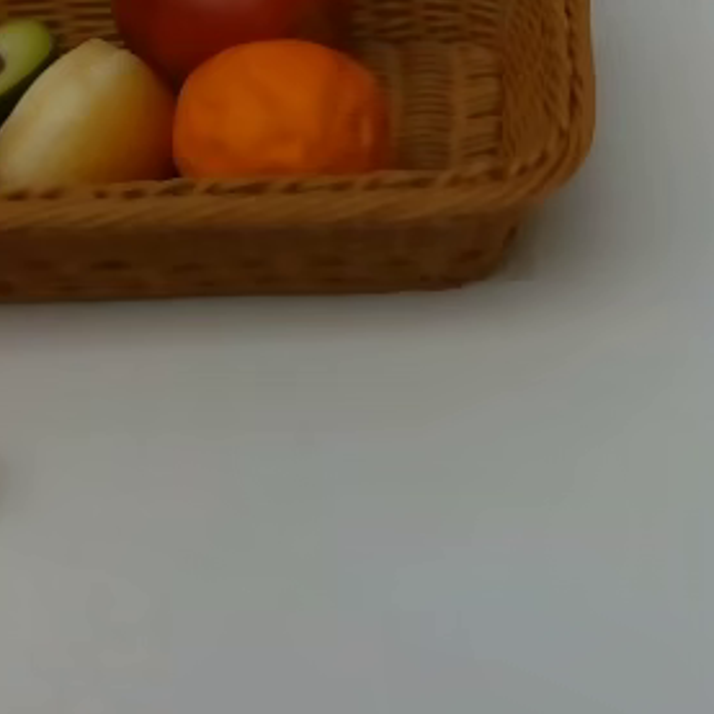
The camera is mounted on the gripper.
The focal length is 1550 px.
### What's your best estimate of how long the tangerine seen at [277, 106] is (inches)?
2.7 inches

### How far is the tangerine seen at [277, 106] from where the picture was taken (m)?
0.489 metres

